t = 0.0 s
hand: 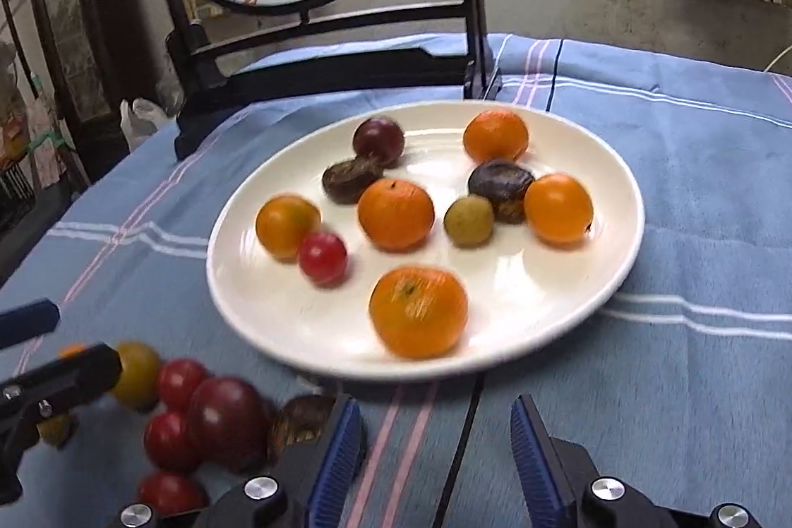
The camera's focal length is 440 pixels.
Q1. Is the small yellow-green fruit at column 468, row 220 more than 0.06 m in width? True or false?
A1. false

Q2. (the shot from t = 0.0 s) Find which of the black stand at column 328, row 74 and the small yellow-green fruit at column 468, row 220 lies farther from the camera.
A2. the black stand

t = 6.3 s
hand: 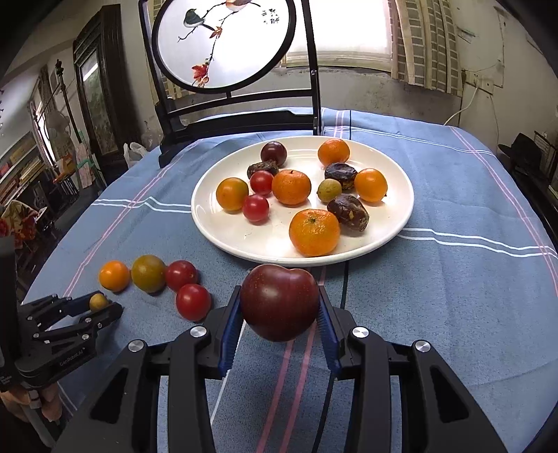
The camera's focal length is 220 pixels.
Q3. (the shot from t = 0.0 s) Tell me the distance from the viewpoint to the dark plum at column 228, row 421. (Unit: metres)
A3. approx. 0.156 m

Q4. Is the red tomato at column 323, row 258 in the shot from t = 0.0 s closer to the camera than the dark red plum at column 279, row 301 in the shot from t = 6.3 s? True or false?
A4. false

